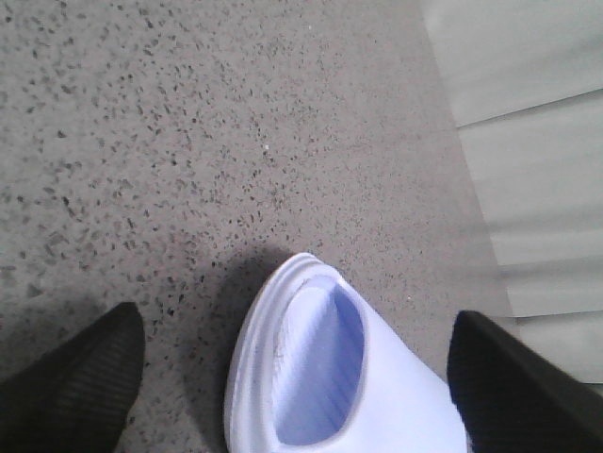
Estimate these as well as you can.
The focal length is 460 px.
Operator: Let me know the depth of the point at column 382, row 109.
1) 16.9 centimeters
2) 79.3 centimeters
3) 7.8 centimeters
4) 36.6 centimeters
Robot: 4
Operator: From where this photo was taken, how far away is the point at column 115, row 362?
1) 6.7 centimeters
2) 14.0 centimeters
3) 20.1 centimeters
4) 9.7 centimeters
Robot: 4
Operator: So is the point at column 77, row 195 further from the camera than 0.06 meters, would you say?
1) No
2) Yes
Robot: 2
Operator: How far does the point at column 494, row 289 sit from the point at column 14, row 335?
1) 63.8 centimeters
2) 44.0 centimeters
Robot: 1
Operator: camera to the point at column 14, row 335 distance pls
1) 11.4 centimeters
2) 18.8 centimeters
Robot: 1
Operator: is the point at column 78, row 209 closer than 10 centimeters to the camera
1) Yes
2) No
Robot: 2
